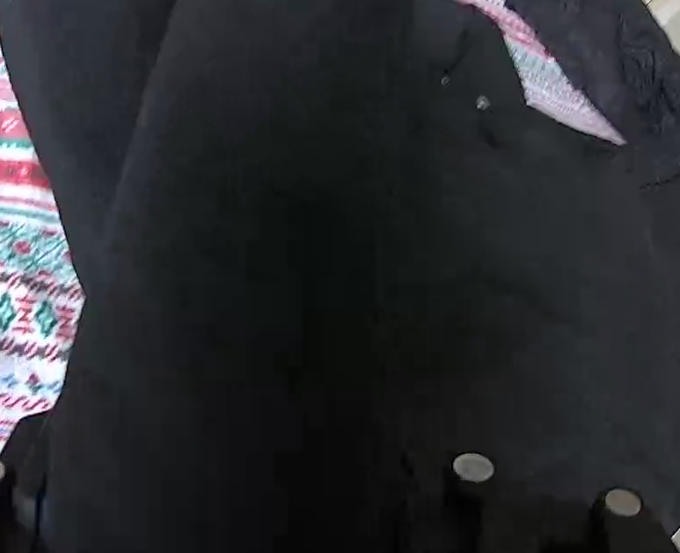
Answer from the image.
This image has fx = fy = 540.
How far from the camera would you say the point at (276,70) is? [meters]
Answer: 0.109m or so.
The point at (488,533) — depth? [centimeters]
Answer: Estimated at 7.6cm.
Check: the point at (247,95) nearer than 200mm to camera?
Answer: Yes.
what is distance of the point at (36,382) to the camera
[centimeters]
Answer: Roughly 19.7cm.
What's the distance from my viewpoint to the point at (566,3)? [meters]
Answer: The depth is 0.692m.
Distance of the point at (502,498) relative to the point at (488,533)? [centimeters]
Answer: The distance is about 1.0cm.
